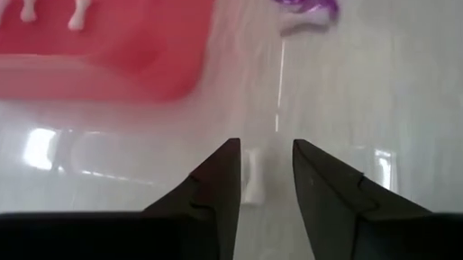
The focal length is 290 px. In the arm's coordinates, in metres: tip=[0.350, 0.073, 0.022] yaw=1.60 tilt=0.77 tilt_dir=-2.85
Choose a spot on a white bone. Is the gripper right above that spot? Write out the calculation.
White bone: pixel (252, 178)
Spot straight below the gripper: (277, 163)
Error right in the picture ≈ -0.012 m
Error up in the picture ≈ -0.006 m
Picture right, in the arm's axes = (cos(yaw), sin(yaw)) = (cos(1.60), sin(1.60)) = (-0.029, 1.000)
Picture up, in the arm's axes = (-sin(yaw), cos(yaw)) = (-1.000, -0.029)
Move = error right * picture right + error up * picture up = -0.012 * (-0.029, 1.000) + (-0.006) * (-1.000, -0.029) = (0.006, -0.012) m
Target = tip + move = (0.350, 0.073) + (0.006, -0.012) = (0.356, 0.061) m
Distance to move = sqrt(0.006^2 + (-0.012)^2) = 0.013 m
Lined up (within 0.02 m)? 0.013 < 0.02, so yes
